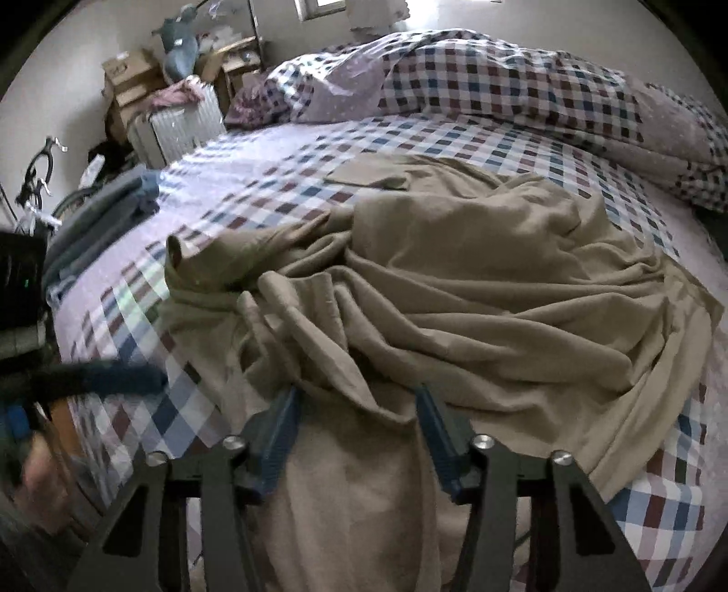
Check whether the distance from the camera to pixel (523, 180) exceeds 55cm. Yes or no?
no

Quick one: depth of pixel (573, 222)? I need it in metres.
approximately 0.198m

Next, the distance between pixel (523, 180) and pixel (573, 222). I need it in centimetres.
approximately 6.8cm

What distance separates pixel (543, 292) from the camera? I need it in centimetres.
approximately 16.2cm

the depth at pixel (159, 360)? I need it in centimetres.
approximately 18.4cm

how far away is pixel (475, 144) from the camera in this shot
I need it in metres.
approximately 0.393m

